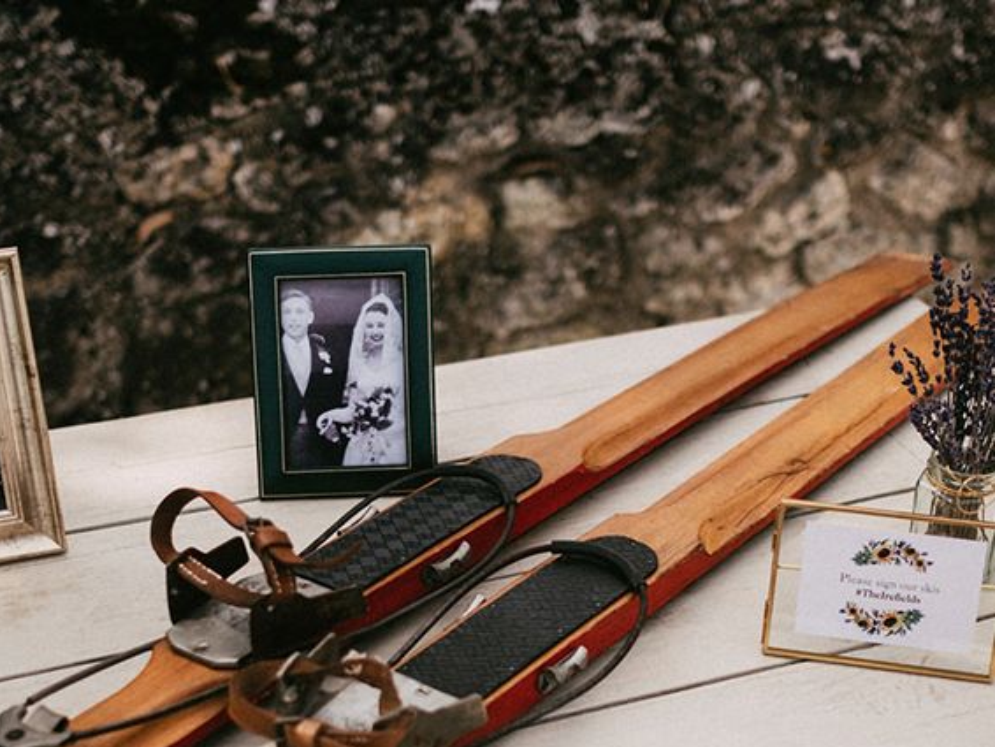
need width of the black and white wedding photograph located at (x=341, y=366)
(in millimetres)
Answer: 125 millimetres wide.
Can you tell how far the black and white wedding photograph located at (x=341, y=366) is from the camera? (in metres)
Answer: About 1.574 metres.
